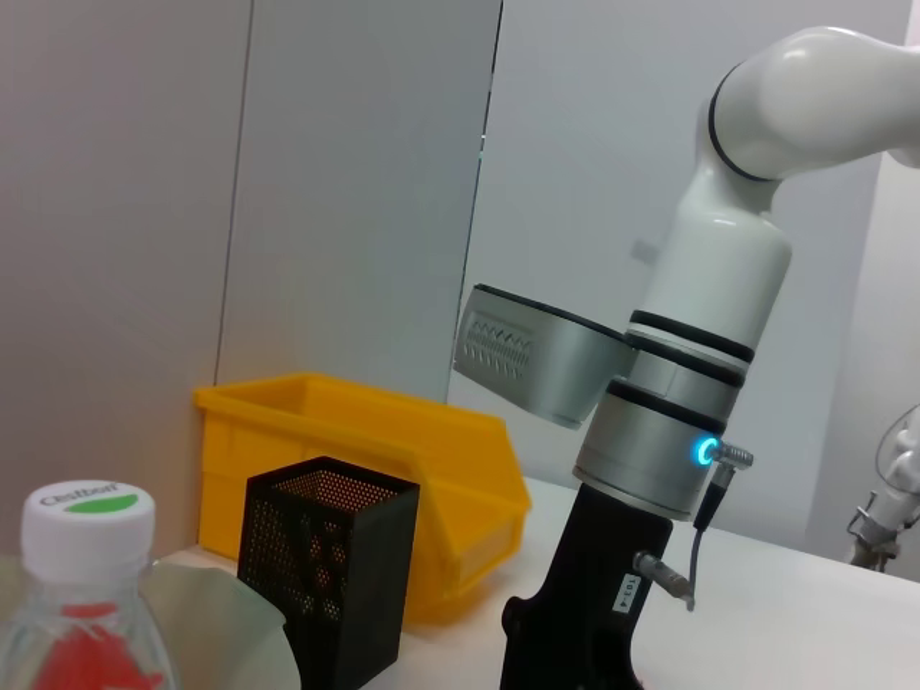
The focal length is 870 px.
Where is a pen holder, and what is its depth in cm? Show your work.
Location: (329, 574)
Edge pixels: (239, 563), (407, 585)
Size in pixels = √((407 - 239)² + (585 - 563)²) = 169 px
True size ≈ 9.7 cm
Depth = focal length · true size / size in pixels = 870 · 9.7 / 169 = 49.9 cm
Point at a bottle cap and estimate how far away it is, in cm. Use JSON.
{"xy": [86, 513], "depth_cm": 22.2}
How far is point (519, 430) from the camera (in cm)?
99.5
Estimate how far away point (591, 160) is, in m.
0.939
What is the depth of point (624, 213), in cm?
93.0
